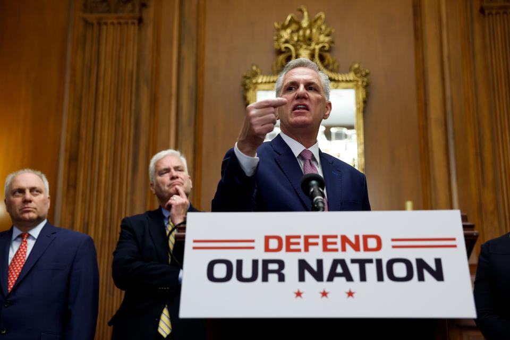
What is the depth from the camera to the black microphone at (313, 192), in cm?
170.0
